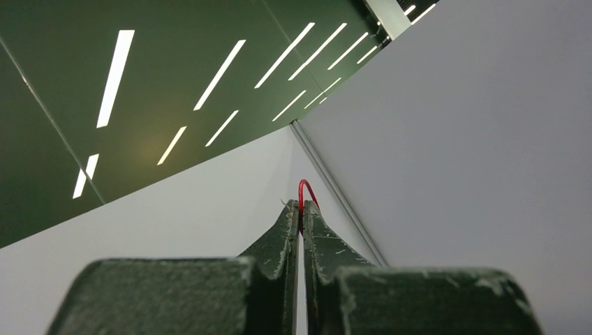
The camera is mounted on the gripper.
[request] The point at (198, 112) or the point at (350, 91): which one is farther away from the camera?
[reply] The point at (198, 112)
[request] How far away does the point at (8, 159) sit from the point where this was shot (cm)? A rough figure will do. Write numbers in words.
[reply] Two hundred two centimetres
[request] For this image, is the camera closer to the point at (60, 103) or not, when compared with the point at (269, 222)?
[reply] No
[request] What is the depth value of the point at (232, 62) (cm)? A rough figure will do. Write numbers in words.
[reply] Two hundred sixty-one centimetres
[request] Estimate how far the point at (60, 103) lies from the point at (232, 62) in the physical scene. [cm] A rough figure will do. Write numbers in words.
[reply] One hundred twenty-nine centimetres
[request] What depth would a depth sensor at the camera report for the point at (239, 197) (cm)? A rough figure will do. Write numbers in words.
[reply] Eighty-seven centimetres
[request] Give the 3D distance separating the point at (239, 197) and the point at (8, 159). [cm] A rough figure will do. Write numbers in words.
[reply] Two hundred fourteen centimetres
